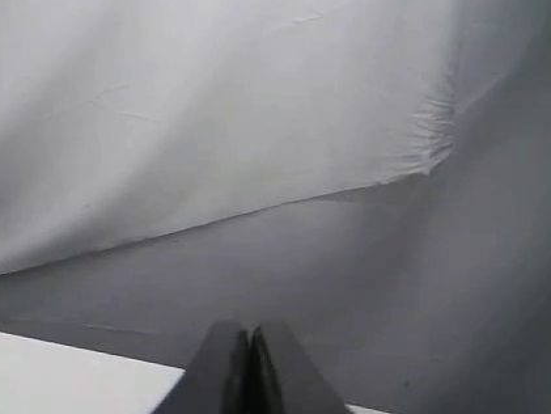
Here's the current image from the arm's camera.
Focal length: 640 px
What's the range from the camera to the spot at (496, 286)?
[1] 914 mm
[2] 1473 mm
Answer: 1
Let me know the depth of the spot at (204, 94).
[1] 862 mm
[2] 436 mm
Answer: 1
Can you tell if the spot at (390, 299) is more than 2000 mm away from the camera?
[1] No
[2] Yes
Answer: 1
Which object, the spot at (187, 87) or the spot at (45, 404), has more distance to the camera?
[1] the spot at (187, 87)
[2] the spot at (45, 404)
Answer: 1
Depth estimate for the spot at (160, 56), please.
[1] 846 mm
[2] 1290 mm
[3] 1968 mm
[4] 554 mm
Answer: 1
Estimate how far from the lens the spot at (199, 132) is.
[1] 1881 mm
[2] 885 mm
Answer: 2
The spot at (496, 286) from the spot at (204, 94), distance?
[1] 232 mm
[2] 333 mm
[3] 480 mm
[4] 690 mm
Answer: 3
